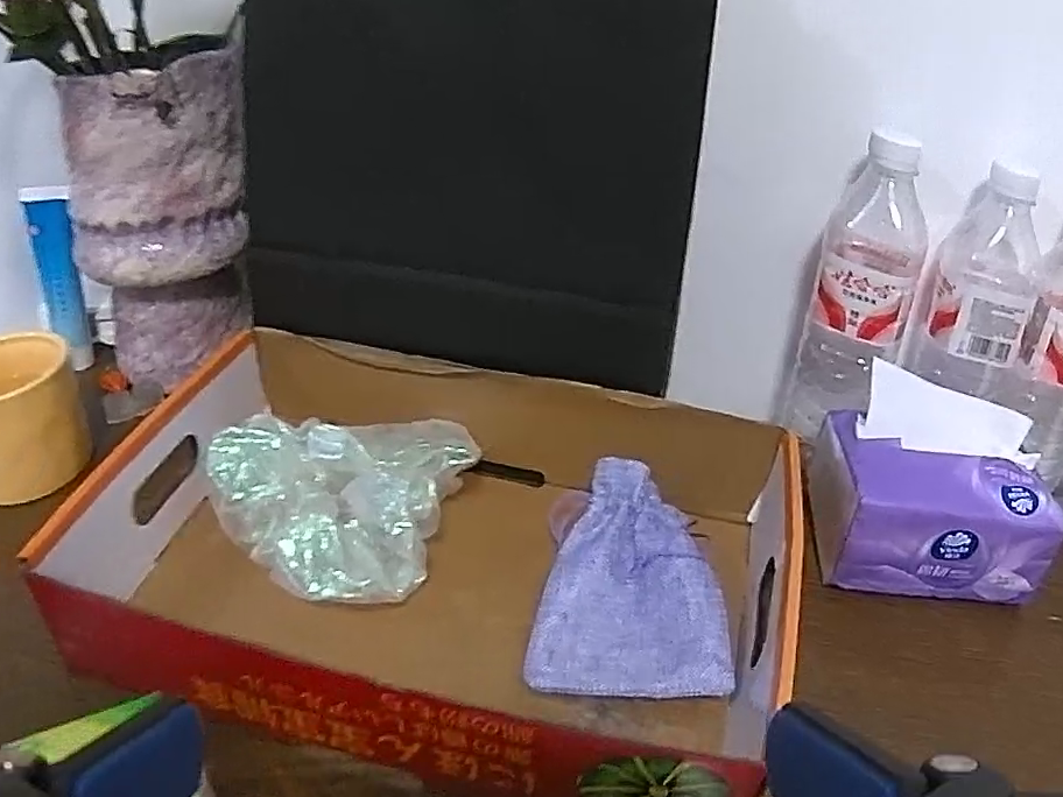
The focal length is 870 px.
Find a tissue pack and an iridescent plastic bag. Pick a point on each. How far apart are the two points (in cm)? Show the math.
Tissue pack: pixel (936, 526), depth ≈ 42.2 cm
Iridescent plastic bag: pixel (330, 520), depth ≈ 42.5 cm
Offset across the image ≈ 31.9 cm
Depth offset = 42.5 − 42.2 = 0.3 cm
Total distance = √(offset across the image² + depth offset²) = √(31.9² + 0.3²) = 31.9 cm
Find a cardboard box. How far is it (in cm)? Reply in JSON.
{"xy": [371, 712], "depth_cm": 32.9}
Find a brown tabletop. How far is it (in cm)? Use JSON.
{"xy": [1012, 689], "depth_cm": 40.2}
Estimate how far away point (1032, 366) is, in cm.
46.0
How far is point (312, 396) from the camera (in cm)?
53.6
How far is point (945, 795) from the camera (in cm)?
8.0
